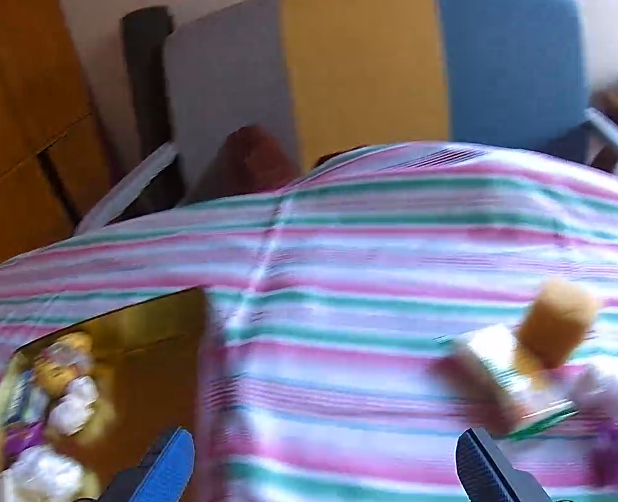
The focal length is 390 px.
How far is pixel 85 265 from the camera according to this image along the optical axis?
0.564 metres

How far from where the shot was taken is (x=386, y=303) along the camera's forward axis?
35.7 centimetres

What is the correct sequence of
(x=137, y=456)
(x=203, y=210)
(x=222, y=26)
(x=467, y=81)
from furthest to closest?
(x=222, y=26) > (x=467, y=81) > (x=203, y=210) > (x=137, y=456)

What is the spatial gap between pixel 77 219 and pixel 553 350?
4.736 feet

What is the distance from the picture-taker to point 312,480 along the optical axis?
0.745 feet

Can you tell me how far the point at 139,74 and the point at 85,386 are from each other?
1.100m

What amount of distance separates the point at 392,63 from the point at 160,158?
2.178ft

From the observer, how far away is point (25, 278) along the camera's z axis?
24.19 inches

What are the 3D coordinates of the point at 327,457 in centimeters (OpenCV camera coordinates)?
(1.3, 14.4, 24.0)

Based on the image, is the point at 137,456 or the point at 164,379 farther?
the point at 164,379

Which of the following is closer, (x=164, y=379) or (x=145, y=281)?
(x=164, y=379)

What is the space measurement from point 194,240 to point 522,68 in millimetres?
829

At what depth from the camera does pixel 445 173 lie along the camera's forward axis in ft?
1.481

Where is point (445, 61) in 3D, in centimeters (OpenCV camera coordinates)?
(31.3, -46.9, 80.4)

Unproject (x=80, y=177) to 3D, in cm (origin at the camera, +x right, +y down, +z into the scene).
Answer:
(-84.3, -31.2, 123.7)

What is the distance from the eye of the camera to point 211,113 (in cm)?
102.0

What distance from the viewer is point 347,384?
0.290 meters

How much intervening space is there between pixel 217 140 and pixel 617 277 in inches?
39.17

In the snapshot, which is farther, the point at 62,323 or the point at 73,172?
the point at 73,172

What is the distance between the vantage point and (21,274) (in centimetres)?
64.0

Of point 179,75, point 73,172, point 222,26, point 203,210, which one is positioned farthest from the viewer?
point 73,172

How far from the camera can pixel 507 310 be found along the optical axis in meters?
0.322

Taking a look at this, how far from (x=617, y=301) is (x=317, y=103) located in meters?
0.814
